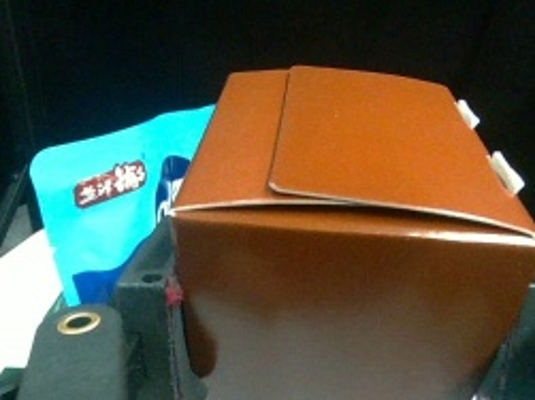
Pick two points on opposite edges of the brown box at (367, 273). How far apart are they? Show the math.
True size ≈ 5.6 cm
Edges: (180, 273), (533, 273)
Size in pixels = 533 − 180 = 353 px
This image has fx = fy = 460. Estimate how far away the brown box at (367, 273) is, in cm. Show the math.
Distance = focal length × true size ÷ size in pixels = 460 × 5.6 ÷ 353 = 7.3 cm
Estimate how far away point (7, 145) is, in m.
1.443
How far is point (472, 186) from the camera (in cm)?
7.8
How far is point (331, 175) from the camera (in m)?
0.076
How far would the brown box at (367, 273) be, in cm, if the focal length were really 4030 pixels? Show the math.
Distance = focal length × true size ÷ size in pixels = 4030 × 5.6 ÷ 353 = 63.9 cm
